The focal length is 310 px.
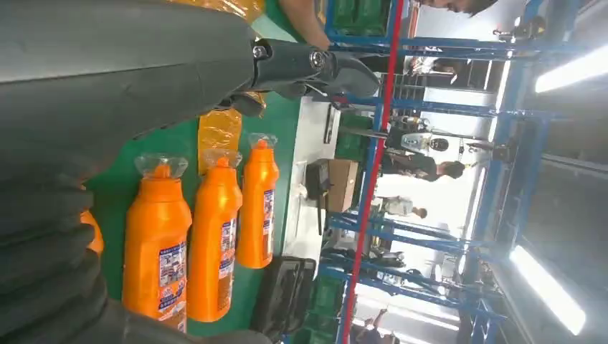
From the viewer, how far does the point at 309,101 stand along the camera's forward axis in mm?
924
